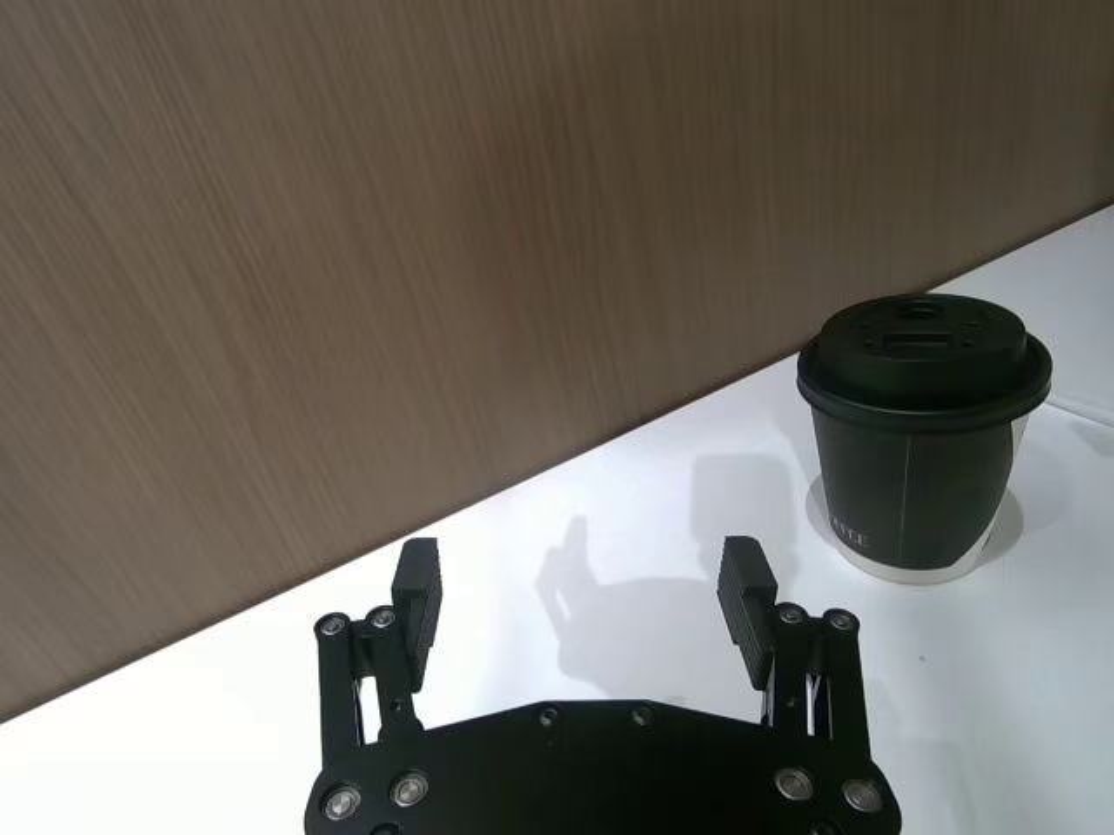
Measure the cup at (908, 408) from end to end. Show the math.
Physical span: about 11.3 cm
Edges: (850, 548), (956, 296)
Span in the image = sqrt((956 - 850)^2 + (548 - 296)^2) = 273 px
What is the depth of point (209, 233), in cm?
29.9
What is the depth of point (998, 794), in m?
0.21
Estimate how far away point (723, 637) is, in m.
0.28
